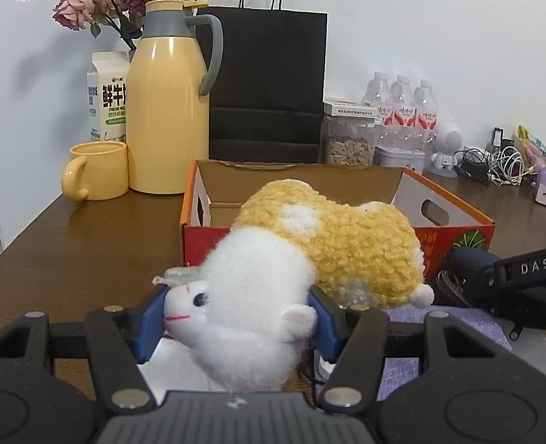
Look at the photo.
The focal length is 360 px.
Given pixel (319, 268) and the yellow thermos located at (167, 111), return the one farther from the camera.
the yellow thermos located at (167, 111)

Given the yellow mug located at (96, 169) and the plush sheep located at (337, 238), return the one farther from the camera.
the yellow mug

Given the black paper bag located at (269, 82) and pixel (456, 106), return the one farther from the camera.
pixel (456, 106)

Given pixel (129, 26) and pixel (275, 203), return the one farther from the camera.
pixel (129, 26)

